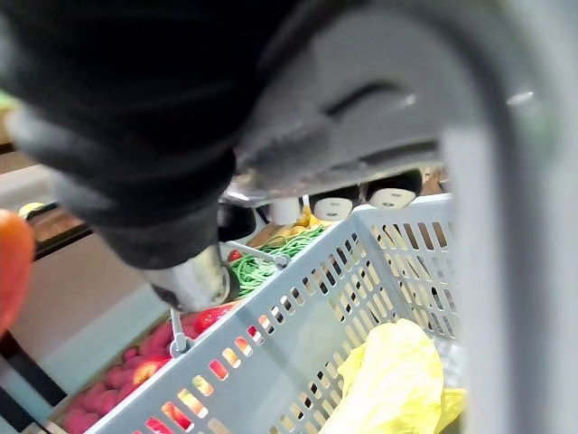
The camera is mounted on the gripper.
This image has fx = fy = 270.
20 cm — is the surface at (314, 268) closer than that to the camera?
No.
